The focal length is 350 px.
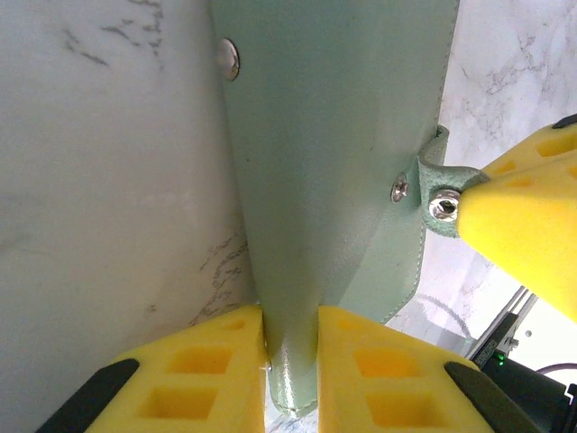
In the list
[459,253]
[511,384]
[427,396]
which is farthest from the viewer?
[511,384]

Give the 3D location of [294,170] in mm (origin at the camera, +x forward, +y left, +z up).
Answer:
(71, -1, 9)

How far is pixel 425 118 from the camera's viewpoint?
10.9 cm

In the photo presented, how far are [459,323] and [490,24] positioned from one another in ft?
0.63

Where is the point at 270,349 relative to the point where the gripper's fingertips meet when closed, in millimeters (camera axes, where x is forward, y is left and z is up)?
(-10, 5, -3)

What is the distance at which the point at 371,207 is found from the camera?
97 mm

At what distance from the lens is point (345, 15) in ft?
0.23

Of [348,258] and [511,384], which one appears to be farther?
[511,384]

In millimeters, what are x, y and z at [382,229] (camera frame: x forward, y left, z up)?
(107, -29, -4)

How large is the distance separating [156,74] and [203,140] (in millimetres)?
15

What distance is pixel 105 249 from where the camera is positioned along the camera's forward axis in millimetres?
63

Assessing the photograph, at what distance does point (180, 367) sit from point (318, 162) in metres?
0.05

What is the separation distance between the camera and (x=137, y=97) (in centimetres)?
6.1

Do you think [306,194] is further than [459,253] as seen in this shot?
No

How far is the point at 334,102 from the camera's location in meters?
0.07

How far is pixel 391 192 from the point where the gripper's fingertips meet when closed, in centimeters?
4.8

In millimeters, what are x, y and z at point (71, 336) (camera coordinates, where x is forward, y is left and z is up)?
(63, 39, -22)

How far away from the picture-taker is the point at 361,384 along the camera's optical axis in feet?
0.19

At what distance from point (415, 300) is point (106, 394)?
156 mm

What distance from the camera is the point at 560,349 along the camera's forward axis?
1.852 feet

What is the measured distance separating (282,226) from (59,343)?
0.05 meters

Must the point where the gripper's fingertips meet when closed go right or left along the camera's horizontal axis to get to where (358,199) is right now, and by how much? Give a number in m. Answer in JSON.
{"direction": "right", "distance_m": 0.017}

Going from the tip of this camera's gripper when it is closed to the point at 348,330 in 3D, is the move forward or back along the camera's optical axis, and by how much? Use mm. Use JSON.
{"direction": "back", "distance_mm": 18}

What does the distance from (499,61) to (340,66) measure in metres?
0.15

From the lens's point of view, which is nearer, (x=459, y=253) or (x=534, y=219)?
(x=534, y=219)

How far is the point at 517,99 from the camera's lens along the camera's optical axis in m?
0.22

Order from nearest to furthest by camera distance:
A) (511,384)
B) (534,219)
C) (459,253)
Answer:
(534,219)
(459,253)
(511,384)
